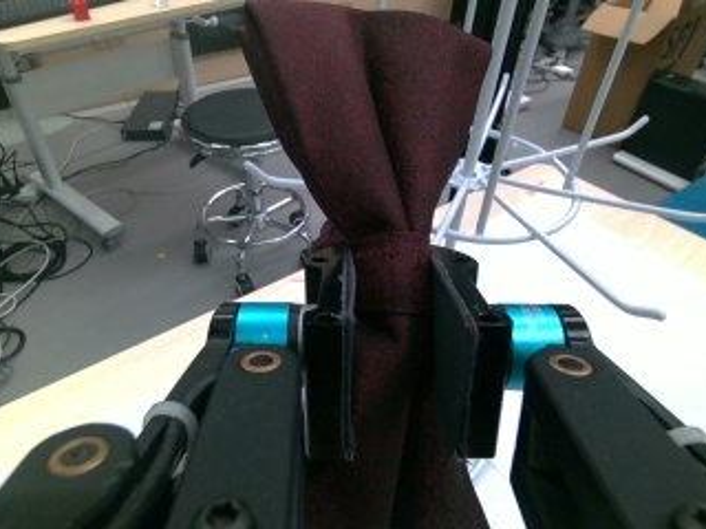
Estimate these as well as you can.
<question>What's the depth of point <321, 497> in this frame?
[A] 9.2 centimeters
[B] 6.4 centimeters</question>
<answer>[A] 9.2 centimeters</answer>
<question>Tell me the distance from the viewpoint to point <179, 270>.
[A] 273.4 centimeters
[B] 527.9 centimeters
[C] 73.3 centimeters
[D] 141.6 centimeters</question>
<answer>[D] 141.6 centimeters</answer>
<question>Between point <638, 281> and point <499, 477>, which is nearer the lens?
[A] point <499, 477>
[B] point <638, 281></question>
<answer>[A] point <499, 477></answer>
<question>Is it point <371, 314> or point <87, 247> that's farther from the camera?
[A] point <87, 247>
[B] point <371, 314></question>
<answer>[A] point <87, 247></answer>
